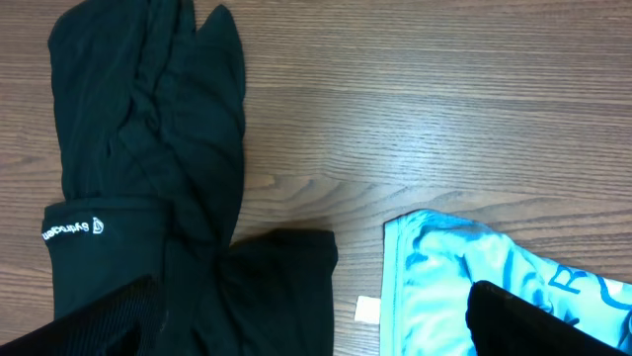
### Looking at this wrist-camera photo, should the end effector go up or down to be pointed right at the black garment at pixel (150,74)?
up

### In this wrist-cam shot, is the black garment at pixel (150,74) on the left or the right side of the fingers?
left

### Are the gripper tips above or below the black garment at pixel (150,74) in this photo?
Below

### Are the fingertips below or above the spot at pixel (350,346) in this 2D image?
Above

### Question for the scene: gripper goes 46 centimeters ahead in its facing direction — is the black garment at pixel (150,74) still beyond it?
No

